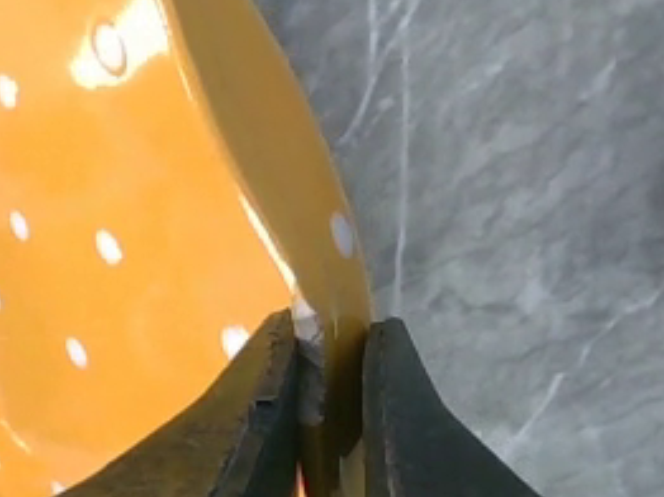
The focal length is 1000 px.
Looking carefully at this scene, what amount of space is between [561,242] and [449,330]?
0.063 meters

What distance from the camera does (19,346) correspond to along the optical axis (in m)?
0.234

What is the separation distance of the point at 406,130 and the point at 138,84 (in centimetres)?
23.4

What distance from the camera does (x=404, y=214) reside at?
39.8cm

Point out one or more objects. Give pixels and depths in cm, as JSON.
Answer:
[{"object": "plate", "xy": [24, 143], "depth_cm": 20.6}]

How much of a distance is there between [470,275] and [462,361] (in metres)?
0.032

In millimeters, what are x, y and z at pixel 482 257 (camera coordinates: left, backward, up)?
(-56, -366, -3)

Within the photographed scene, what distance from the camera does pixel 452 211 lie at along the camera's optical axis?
37.8 centimetres

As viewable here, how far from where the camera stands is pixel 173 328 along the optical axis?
7.42 inches

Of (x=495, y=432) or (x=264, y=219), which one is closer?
(x=264, y=219)

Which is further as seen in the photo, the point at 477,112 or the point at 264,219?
the point at 477,112

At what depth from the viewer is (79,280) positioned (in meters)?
0.207

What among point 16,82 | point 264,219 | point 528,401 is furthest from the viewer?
point 528,401

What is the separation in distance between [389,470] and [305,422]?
3.0 cm

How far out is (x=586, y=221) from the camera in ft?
1.080

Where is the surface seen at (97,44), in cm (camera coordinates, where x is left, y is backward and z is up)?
(4.2, -17.7, 3.6)

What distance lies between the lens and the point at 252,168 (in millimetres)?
131

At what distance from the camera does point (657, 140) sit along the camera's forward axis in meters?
0.308
